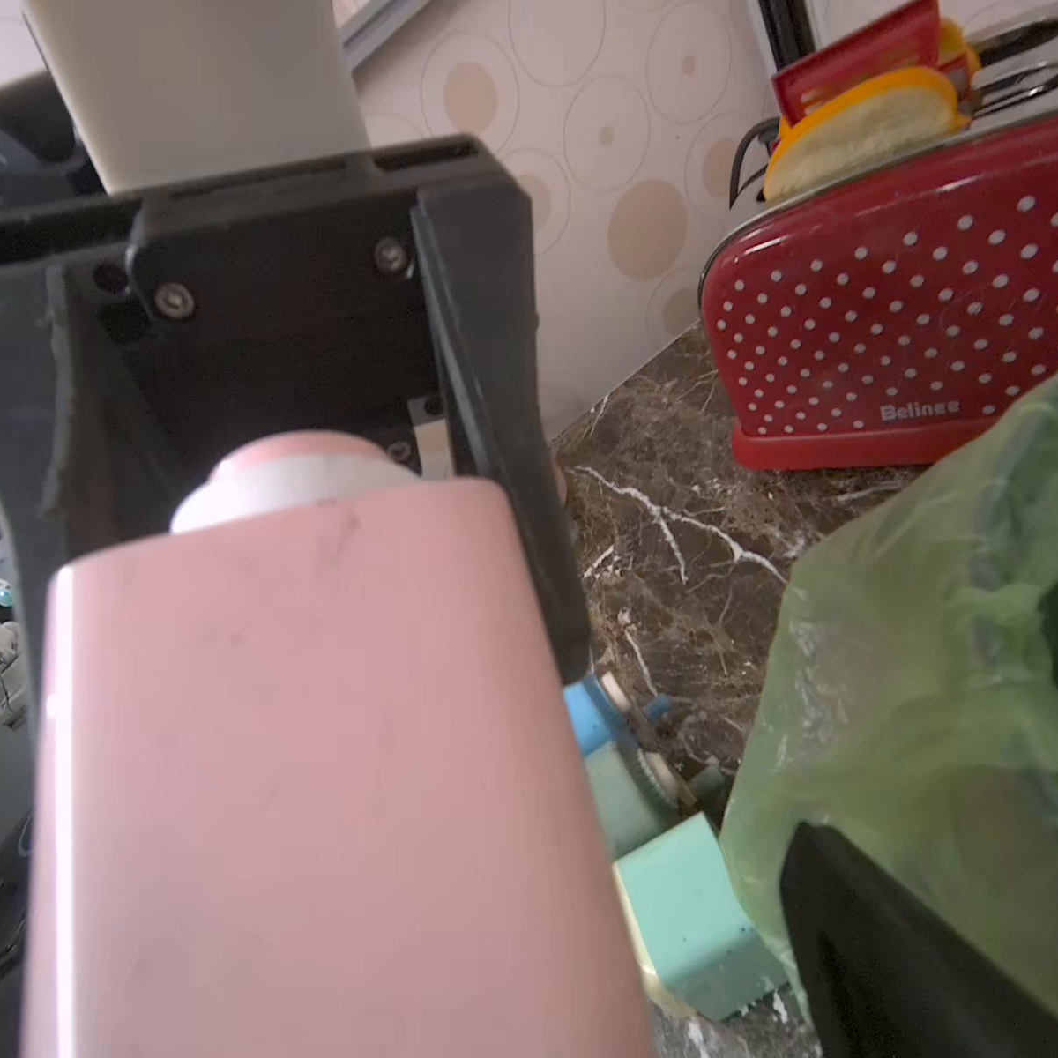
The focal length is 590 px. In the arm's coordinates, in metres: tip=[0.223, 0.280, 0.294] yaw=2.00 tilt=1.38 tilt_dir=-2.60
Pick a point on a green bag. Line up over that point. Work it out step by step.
Green bag: pixel (1014, 648)
Spot straight below the gripper: (507, 864)
Gap right in the picture ≈ 0.088 m
Gap up in the picture ≈ 0.030 m
Picture right, in the arm's axes = (cos(yaw), sin(yaw)) = (cos(2.00), sin(2.00)) = (-0.416, 0.909)
Picture up, in the arm's axes = (-sin(yaw), cos(yaw)) = (-0.909, -0.416)
Move = gap right · picture right + gap up · picture up = 0.088 · (-0.416, 0.909) + 0.030 · (-0.909, -0.416) = (-0.064, 0.068) m
Goal = tip + move = (0.223, 0.280) + (-0.064, 0.068) = (0.159, 0.348) m
Length of the move = √((-0.064)² + 0.068²) = 0.093 m
Lined up already (within 0.02 m)? 0.093 ≥ 0.02, so no
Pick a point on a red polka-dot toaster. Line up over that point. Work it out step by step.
Red polka-dot toaster: pixel (908, 292)
Spot straight below the gripper: (507, 864)
Gap right in the picture ≈ 0.190 m
Gap up in the picture ≈ 0.307 m
Picture right, in the arm's axes = (cos(yaw), sin(yaw)) = (cos(2.00), sin(2.00)) = (-0.416, 0.909)
Picture up, in the arm's axes = (-sin(yaw), cos(yaw)) = (-0.909, -0.416)
Move = gap right · picture right + gap up · picture up = 0.190 · (-0.416, 0.909) + 0.307 · (-0.909, -0.416) = (-0.358, 0.045) m
Goal = tip + move = (0.223, 0.280) + (-0.358, 0.045) = (-0.135, 0.325) m
Length of the move = √((-0.358)² + 0.045²) = 0.361 m
Lined up already (within 0.02 m)? 0.361 ≥ 0.02, so no
